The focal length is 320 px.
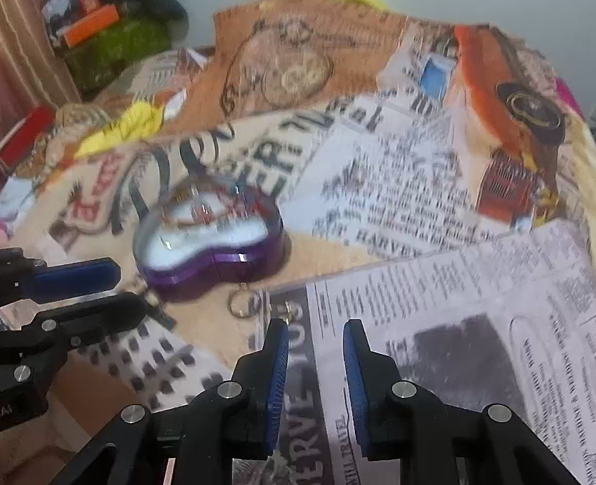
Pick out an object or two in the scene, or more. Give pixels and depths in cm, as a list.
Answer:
- bedspread (423,179): 24.0 cm
- green bag (116,42): 110.5 cm

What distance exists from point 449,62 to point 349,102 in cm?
34.0

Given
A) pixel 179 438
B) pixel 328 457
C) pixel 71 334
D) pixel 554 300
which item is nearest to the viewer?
pixel 179 438

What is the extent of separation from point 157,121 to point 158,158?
1.148 ft

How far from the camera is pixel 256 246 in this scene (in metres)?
0.19

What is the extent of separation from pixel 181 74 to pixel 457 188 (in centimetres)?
94.2

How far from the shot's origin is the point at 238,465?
0.12 meters

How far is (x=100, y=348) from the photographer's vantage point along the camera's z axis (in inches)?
6.58

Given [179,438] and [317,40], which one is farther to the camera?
[317,40]

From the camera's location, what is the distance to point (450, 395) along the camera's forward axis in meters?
0.14

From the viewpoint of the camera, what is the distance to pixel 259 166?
26.9cm

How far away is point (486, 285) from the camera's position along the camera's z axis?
0.18m

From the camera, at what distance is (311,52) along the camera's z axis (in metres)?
0.50

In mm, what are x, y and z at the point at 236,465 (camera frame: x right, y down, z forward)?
(-31, 108, 124)

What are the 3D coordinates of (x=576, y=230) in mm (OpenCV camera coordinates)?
(249, -13, 201)

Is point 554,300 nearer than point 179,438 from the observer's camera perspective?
No

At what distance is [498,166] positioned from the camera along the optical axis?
0.827 feet

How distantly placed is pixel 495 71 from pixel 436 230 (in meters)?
0.48
